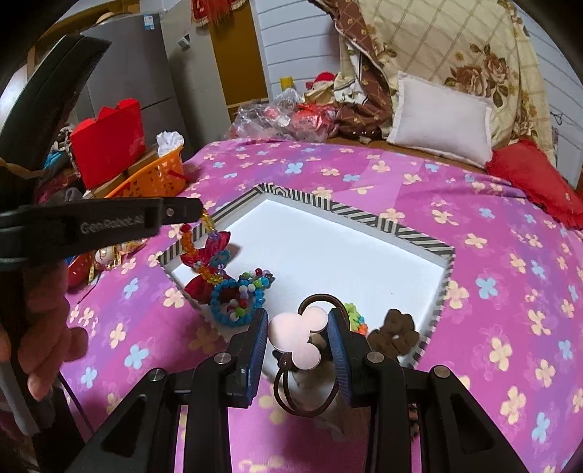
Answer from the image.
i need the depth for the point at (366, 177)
0.435 metres
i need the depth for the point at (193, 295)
0.246 metres
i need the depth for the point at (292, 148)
0.630 metres
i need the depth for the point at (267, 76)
0.925 metres
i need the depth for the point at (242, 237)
0.338 metres
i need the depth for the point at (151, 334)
0.235 metres
